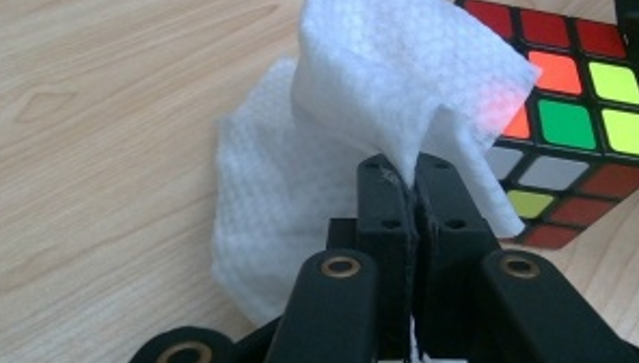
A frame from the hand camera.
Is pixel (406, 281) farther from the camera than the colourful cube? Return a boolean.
false
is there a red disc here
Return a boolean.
false
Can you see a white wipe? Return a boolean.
true
